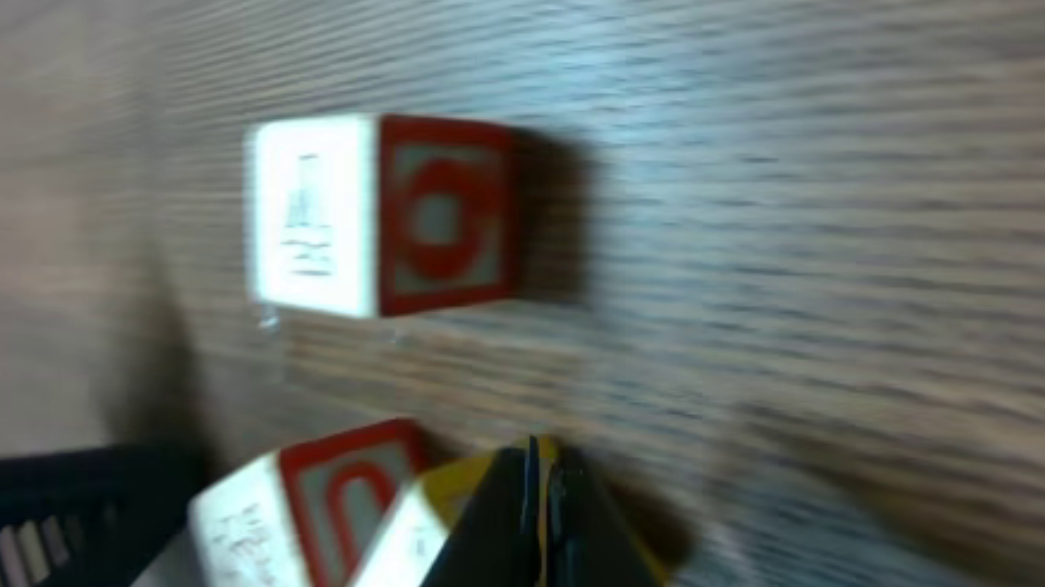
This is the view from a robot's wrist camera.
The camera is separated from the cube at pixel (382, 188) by 0.110 m.
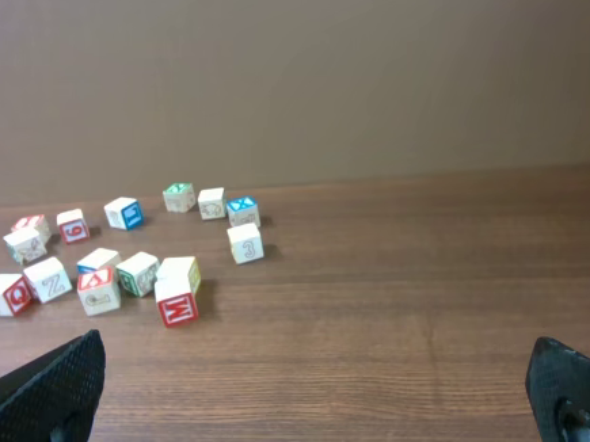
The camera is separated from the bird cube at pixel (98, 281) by 0.408 m.
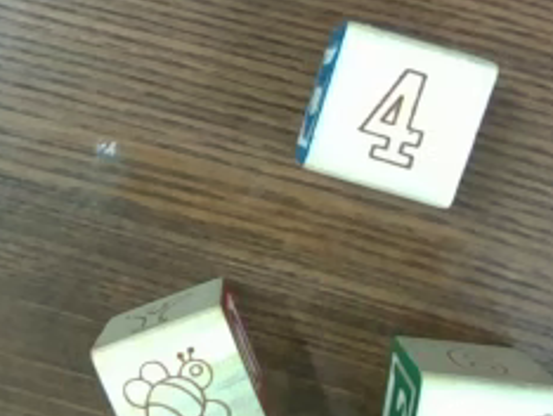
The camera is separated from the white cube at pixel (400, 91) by 0.147 m.
